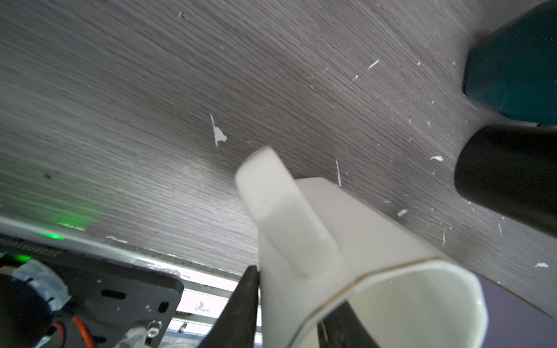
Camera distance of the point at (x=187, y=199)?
About 13.6 cm.
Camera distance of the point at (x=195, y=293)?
About 15.9 cm.
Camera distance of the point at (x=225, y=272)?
About 16.1 cm.
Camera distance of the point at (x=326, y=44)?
About 12.9 cm.
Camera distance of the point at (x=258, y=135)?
About 13.4 cm.
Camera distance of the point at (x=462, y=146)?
About 19.1 cm.
